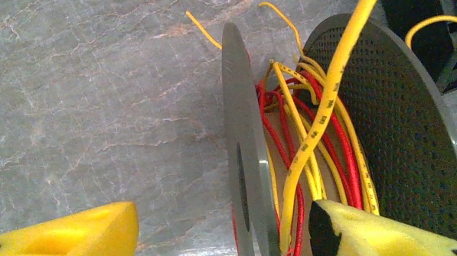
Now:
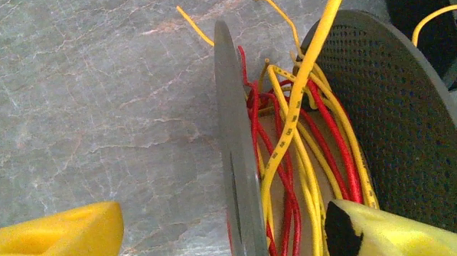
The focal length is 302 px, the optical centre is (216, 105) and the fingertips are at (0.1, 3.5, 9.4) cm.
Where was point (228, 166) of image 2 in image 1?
[235, 163]
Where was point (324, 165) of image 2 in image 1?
[325, 156]
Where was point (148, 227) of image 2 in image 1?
[156, 223]
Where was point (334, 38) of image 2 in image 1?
[334, 39]
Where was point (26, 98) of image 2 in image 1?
[41, 98]
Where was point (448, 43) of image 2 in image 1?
[442, 48]
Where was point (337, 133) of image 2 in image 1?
[338, 126]
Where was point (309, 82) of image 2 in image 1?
[312, 79]
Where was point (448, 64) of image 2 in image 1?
[442, 68]
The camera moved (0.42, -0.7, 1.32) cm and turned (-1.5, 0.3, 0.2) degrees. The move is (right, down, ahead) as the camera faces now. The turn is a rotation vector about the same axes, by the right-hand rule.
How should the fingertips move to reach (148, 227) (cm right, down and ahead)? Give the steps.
Same point in image 1: (156, 223)
Lens distortion: small
Without the rotation = (156, 223) rotated by (1.5, -0.3, -0.2) degrees = (155, 214)
Disparity in y = 214 − 227 = -13 px
Pixels from centre = 214 − 105 = 109 px
Depth = (focal length × move down − pixels from centre × move ahead) / disparity = (302 × (-0.7) − 109 × 1.32) / (-13) = (-211.4 − 143.88) / (-13) = -355.28 / (-13) = 27.3 cm
Right of the camera = (x − centre x) × depth / focal length = (148 − 216) × 27.3 / 302 = -6.1 cm
Down from the camera = (y − centre y) × depth / focal length = (227 − 105) × 27.3 / 302 = 11.0 cm
From the fingertips = (right, down, depth) − fingertips = (-6.1, 11.0, 27.3) − (0.1, 3.5, 9.4) = (-6.2, 7.5, 17.9) cm
Between the fingers? no
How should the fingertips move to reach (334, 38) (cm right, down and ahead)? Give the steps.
Same point in image 1: (334, 39)
Lens distortion: small
Without the rotation = (334, 39) rotated by (1.5, -0.3, -0.2) degrees = (333, 30)
Disparity in y = 30 − 38 = -8 px, too small to triangulate
Depth ≈ 16.1 cm
Right of the camera = (x − centre x) × depth / focal length = (334 − 216) × 16.1 / 302 = 6.3 cm
Down from the camera = (y − centre y) × depth / focal length = (38 − 105) × 16.1 / 302 = -3.6 cm
From the fingertips = (right, down, depth) − fingertips = (6.3, -3.6, 16.1) − (0.1, 3.5, 9.4) = (6.2, -7.1, 6.7) cm
Between the fingers? no
